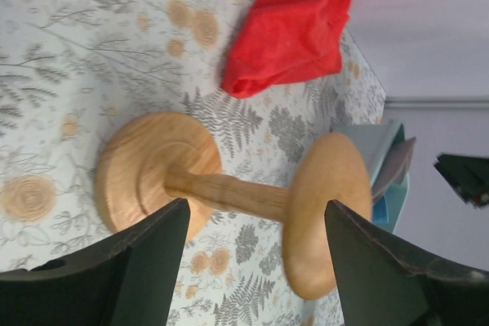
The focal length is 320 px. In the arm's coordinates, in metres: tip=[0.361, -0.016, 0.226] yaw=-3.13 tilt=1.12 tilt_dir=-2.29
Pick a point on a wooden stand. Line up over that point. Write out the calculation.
Wooden stand: at (162, 158)
Where the gripper would land: (57, 161)
Error right in the image ≈ 0.088 m
Error up in the image ≈ -0.005 m
Image right, in the arm's axes = (cos(yaw), sin(yaw)) = (cos(-3.13), sin(-3.13)) = (-1.000, -0.012)
Image up, in the arm's axes = (-sin(yaw), cos(yaw)) = (0.012, -1.000)
Move = error right · image right + error up · image up = 0.088 · (-1.000, -0.012) + (-0.005) · (0.012, -1.000) = (-0.088, 0.004) m
New position = tip + move = (0.361, -0.016) + (-0.088, 0.004) = (0.273, -0.012) m
Length of the move = √((-0.088)² + 0.004²) = 0.088 m
Lined up before moving (within 0.02 m)? 0.088 ≥ 0.02, so no
